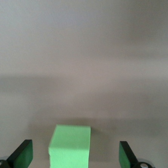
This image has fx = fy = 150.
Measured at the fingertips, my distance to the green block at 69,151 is 42 mm.
